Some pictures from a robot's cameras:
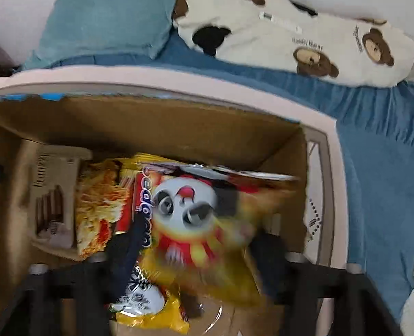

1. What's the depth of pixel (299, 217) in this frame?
Approximately 117 mm
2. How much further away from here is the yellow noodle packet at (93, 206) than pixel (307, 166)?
Approximately 56 mm
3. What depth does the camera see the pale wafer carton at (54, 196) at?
Approximately 175 mm
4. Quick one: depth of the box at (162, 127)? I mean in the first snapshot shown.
Approximately 147 mm
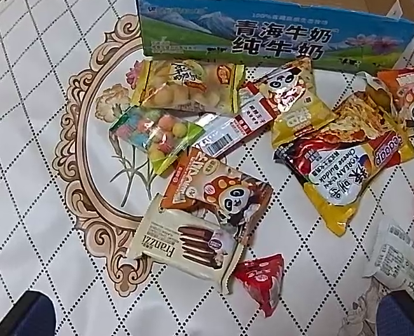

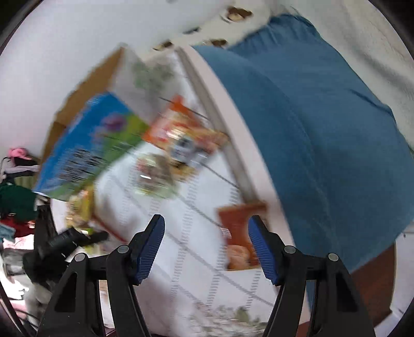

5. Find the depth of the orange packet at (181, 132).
Approximately 193 mm
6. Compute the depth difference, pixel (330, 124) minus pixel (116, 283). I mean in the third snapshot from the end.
Approximately 204 mm
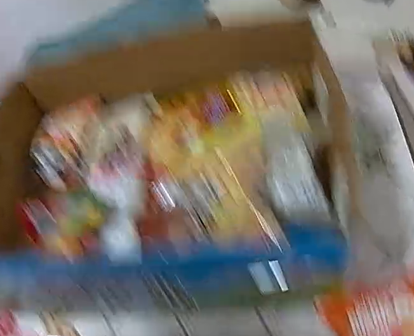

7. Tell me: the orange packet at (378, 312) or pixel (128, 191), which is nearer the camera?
The orange packet at (378, 312)
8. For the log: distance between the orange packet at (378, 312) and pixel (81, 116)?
Approximately 369 mm
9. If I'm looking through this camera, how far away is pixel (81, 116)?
Approximately 440 mm
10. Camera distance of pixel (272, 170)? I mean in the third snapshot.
Approximately 175 mm
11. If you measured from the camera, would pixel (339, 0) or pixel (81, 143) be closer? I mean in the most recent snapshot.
Pixel (81, 143)
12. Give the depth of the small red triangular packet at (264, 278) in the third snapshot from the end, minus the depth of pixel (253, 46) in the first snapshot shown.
-201 mm
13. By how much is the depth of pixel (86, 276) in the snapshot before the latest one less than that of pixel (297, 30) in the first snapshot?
534 mm
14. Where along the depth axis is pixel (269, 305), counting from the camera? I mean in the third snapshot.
Approximately 149 mm
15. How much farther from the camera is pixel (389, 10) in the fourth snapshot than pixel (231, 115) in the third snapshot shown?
728 mm
